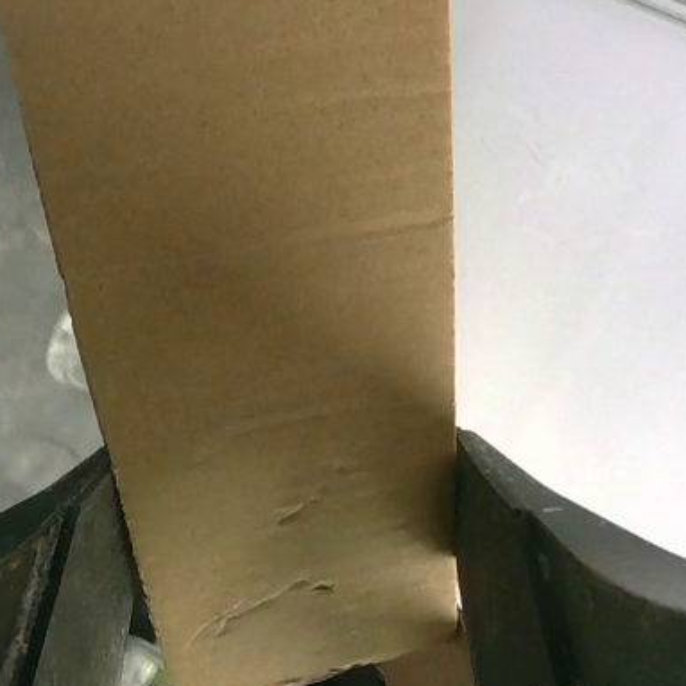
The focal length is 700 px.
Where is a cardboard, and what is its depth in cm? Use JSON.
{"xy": [231, 74], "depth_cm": 9.6}
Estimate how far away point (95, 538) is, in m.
0.092
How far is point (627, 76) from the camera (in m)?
0.821
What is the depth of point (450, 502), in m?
0.121
